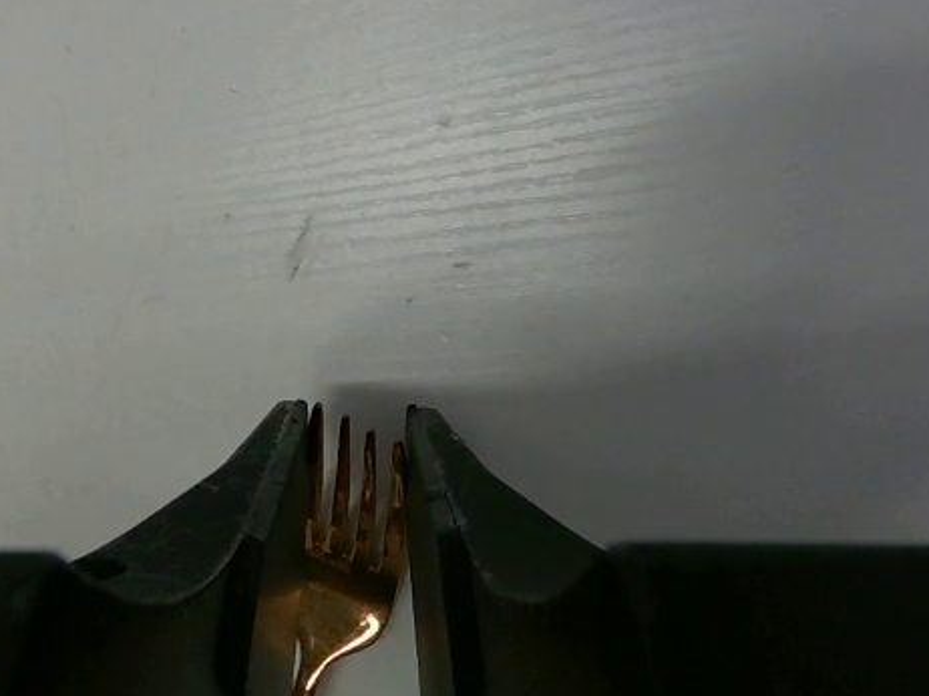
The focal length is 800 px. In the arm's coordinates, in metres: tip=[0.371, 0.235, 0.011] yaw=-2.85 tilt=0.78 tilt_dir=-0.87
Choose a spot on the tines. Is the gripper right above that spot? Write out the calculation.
Tines: pixel (368, 505)
Spot straight below the gripper: (369, 414)
Offset right in the picture ~ 0.001 m
Offset up in the picture ~ -0.017 m
Picture right, in the arm's axes = (cos(yaw), sin(yaw)) = (cos(-2.85), sin(-2.85)) = (-0.958, -0.287)
Picture up, in the arm's axes = (-sin(yaw), cos(yaw)) = (0.287, -0.958)
Move = offset right * picture right + offset up * picture up = 0.001 * (-0.958, -0.287) + (-0.017) * (0.287, -0.958) = (-0.006, 0.016) m
Goal = tip + move = (0.371, 0.235) + (-0.006, 0.016) = (0.365, 0.251) m
Length of the move = sqrt((-0.006)**2 + 0.016**2) = 0.017 m
Lined up (within 0.02 m)? 0.017 < 0.02, so yes
